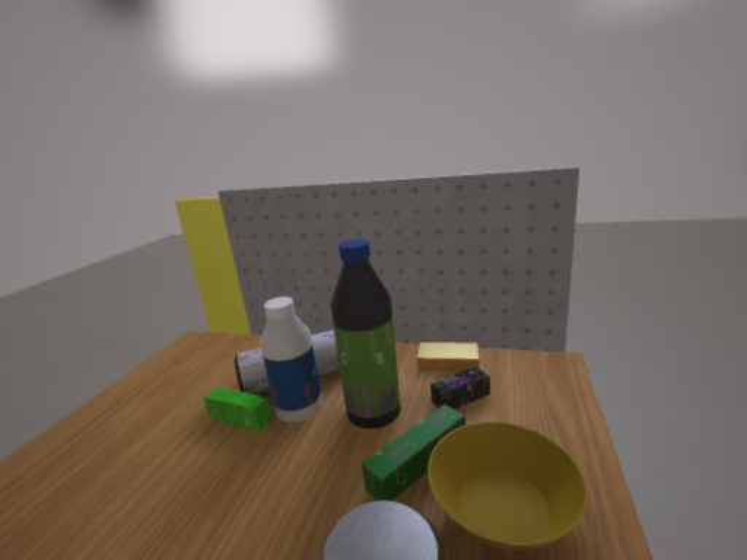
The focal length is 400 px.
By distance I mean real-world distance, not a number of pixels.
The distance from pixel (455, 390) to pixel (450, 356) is 0.080 m.
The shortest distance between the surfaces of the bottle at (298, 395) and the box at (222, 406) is 0.006 m.
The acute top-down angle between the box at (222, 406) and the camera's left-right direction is 23°.
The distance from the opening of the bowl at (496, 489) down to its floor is 0.033 m.
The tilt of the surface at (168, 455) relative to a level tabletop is 0°.
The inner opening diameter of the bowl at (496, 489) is 0.112 m.
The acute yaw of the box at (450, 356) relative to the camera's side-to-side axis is 11°.
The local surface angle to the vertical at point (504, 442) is 34°.
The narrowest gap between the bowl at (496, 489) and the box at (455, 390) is 0.070 m.
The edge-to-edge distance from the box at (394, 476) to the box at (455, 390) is 0.021 m.
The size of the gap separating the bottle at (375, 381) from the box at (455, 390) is 0.036 m.
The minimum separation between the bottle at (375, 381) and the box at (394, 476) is 0.047 m.
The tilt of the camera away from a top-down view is 69°.
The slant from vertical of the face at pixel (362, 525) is 90°.
